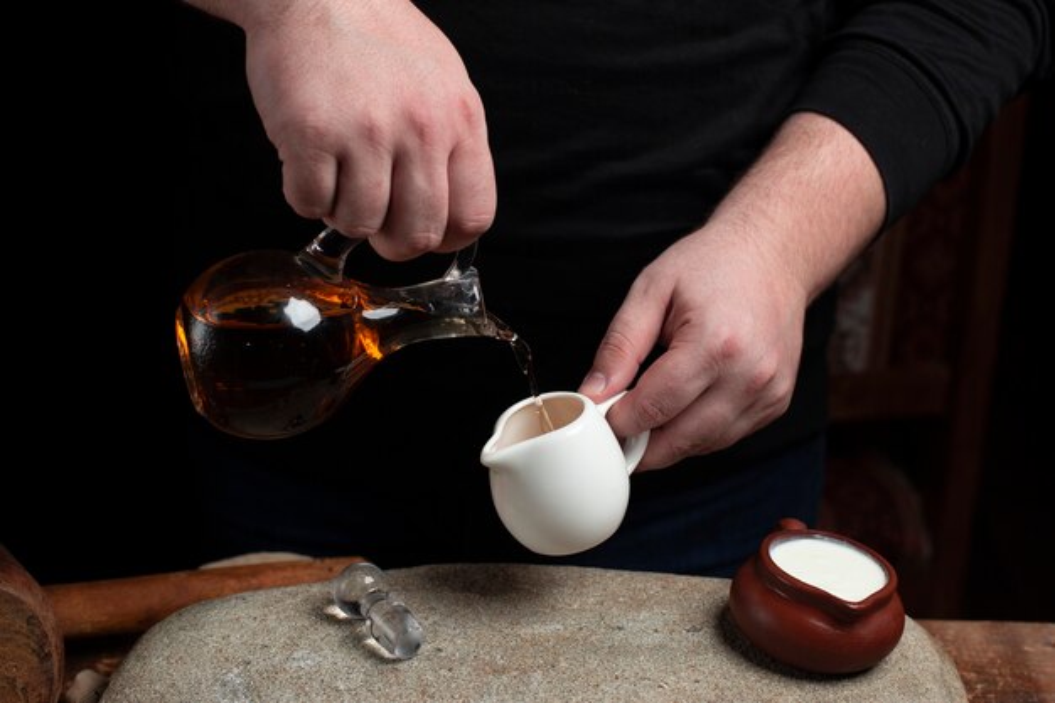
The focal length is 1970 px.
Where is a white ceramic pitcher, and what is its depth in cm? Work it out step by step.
Pixel: (560, 472)
Edge pixels: (556, 391), (563, 553)
Size in pixels = sqrt((563 - 556)^2 + (553 - 391)^2) = 162 px
Real size: about 7.3 cm
Distance from the camera = focal length * real size / size in pixels = 1970 * 7.3 / 162 = 88.8 cm
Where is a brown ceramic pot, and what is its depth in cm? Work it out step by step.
Pixel: (814, 612)
Edge pixels: (733, 584), (897, 641)
Size in pixels = sqrt((897 - 733)^2 + (641 - 584)^2) = 174 px
Real size: about 7.8 cm
Distance from the camera = focal length * real size / size in pixels = 1970 * 7.8 / 174 = 88.3 cm
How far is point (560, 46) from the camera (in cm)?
99.5
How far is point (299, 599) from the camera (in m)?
0.96
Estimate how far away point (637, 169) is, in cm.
102.0
